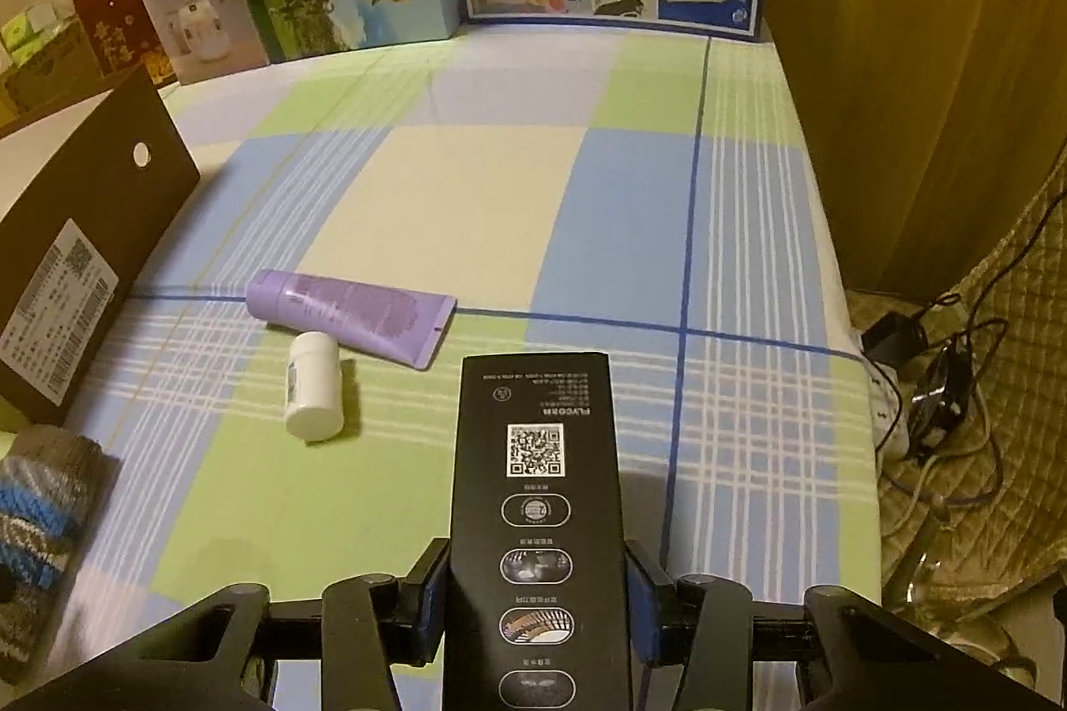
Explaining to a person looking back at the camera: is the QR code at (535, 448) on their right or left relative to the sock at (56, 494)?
left
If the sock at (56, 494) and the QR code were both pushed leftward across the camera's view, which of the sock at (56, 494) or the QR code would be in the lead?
the sock
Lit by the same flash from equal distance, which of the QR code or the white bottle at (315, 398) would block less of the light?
the QR code
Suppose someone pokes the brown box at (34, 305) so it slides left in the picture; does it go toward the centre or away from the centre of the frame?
away from the centre
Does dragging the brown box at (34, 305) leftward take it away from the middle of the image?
yes
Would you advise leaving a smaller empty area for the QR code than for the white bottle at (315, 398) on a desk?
yes
